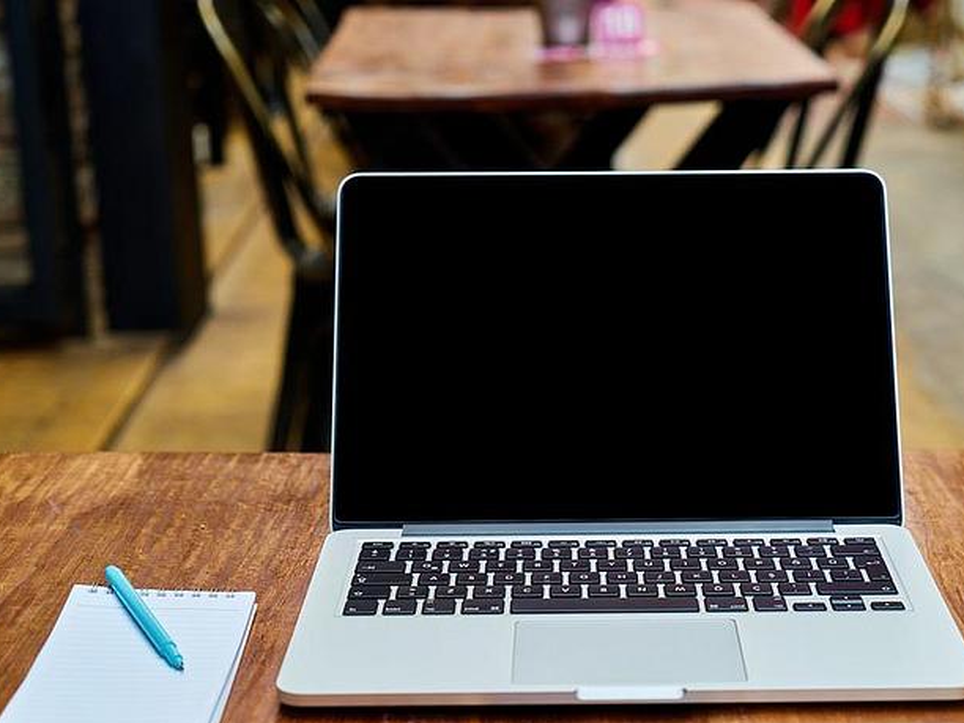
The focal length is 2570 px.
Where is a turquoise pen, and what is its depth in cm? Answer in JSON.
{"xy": [144, 618], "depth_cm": 126.2}
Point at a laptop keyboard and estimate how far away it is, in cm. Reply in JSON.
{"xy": [618, 575], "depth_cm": 130.9}
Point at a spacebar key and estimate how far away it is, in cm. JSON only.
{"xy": [604, 605], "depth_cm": 128.1}
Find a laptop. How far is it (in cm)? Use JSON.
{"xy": [618, 449], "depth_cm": 137.3}
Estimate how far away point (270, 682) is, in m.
1.23
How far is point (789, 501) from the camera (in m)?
1.36
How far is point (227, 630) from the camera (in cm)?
127.1
